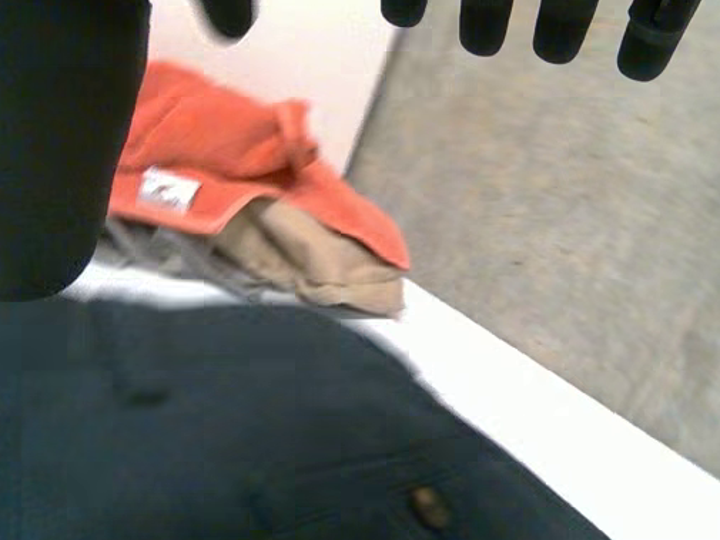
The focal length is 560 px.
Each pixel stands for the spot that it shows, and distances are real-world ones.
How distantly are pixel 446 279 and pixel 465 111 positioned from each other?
248mm

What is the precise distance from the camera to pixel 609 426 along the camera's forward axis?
0.59 metres

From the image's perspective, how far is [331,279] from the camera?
57.0 centimetres

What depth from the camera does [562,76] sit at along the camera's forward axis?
2.314 ft

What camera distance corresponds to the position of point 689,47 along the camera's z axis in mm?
602

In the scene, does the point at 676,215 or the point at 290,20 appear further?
the point at 290,20

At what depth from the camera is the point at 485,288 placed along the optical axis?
2.526 feet

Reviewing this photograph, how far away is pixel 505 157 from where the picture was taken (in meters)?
0.76

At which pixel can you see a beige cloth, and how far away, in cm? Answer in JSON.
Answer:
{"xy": [308, 272], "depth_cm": 57.7}

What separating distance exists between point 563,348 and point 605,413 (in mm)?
95

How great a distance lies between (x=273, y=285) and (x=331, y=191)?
134mm

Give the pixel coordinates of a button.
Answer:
[428,505]

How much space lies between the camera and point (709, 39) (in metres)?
0.59

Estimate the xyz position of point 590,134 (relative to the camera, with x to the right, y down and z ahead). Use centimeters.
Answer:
(28.5, -16.7, 67.6)

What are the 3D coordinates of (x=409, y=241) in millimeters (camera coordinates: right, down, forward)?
(78, -44, 869)

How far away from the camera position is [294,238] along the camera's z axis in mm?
576

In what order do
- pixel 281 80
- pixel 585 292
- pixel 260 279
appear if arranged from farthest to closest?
pixel 281 80, pixel 585 292, pixel 260 279

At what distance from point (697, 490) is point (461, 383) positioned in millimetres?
240

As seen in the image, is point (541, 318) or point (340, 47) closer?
point (541, 318)
